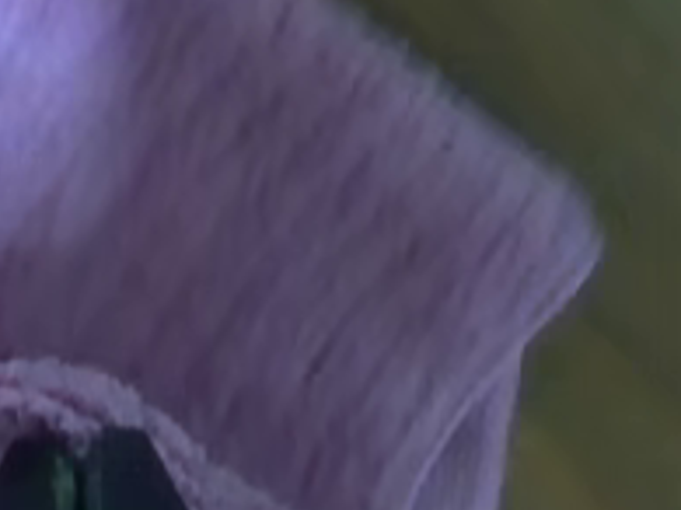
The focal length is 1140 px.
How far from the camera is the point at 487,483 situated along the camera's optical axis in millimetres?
176

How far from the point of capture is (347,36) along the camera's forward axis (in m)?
0.159

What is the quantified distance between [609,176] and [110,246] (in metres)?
0.092

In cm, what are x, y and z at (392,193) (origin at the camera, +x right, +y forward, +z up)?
(0.6, 16.2, 0.9)

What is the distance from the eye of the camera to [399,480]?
163 millimetres

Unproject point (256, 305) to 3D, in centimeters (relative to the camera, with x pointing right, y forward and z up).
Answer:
(-1.2, 15.5, -0.7)

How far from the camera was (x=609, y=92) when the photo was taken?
198 mm

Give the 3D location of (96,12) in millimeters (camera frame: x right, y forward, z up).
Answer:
(-31, 139, 30)

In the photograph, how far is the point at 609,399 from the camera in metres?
0.207

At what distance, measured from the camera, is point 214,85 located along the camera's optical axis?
0.492 ft

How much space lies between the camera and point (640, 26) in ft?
0.657

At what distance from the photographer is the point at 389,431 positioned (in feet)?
0.533

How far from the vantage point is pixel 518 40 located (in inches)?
7.30
